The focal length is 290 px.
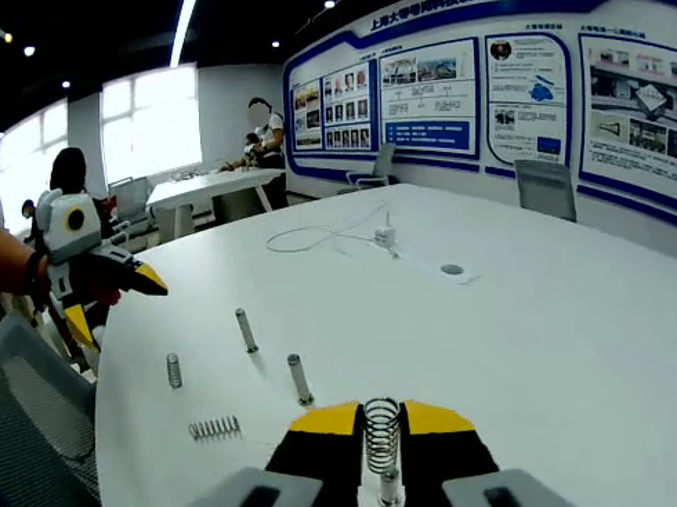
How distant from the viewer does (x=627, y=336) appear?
238 mm

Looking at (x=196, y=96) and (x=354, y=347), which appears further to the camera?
(x=196, y=96)

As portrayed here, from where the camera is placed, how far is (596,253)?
1.587 feet

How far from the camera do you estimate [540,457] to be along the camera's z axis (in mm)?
151

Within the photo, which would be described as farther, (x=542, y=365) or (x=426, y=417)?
(x=542, y=365)

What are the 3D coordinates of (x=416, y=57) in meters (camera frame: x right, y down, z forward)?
(0.649, -1.851, 2.201)

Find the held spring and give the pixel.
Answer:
(380, 433)

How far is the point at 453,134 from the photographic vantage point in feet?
7.168

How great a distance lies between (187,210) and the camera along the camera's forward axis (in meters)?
2.456

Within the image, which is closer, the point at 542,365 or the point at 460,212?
the point at 542,365

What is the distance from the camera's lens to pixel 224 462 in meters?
0.193

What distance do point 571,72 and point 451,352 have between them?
6.897 ft

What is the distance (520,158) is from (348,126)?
7.039 ft

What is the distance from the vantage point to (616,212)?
4.007 ft

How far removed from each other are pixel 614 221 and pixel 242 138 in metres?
4.948

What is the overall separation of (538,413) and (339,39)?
13.306 feet

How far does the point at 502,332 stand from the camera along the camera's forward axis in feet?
1.027

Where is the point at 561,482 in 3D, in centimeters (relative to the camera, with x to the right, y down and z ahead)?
(16.7, 18.3, 12.1)
